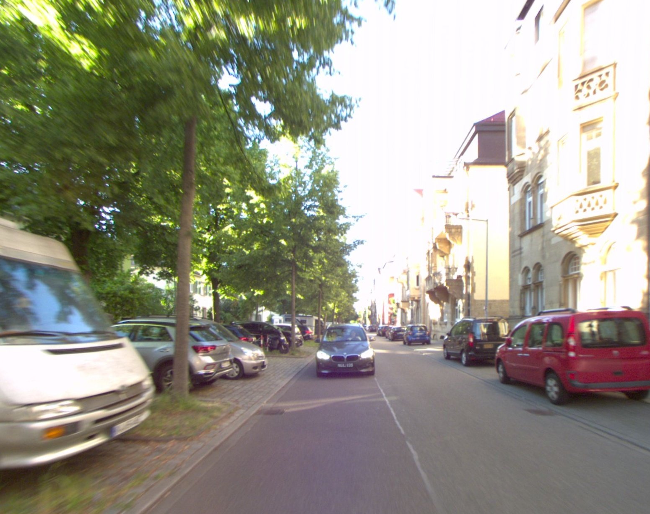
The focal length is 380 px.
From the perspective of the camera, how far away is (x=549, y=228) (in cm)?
1437

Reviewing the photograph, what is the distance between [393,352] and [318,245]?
309 inches

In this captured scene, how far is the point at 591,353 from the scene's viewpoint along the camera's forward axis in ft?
20.9

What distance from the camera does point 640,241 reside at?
378 inches

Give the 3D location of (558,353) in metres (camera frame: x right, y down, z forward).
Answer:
(4.40, 1.78, 6.65)

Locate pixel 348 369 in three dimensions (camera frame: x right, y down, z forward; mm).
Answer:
(712, 3204, 10465)

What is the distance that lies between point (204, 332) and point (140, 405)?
4.68 metres

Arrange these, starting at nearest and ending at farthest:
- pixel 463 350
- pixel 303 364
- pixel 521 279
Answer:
pixel 463 350
pixel 303 364
pixel 521 279

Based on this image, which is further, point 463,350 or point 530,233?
point 530,233

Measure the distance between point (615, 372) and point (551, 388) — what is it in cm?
112

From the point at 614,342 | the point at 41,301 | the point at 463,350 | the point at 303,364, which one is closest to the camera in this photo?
the point at 41,301

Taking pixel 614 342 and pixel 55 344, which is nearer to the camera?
pixel 55 344

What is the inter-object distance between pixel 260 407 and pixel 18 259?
4964 mm

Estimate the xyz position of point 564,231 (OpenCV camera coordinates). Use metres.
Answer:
(7.62, -0.77, 11.91)

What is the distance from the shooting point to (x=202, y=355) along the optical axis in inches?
311

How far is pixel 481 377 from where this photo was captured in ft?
36.8

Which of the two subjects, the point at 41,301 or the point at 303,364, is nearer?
the point at 41,301

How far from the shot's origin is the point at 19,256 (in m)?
4.25

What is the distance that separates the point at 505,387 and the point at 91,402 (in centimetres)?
913

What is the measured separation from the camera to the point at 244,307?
37300 mm

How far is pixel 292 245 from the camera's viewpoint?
18111mm

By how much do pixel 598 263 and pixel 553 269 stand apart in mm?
2512

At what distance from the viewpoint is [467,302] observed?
2424cm
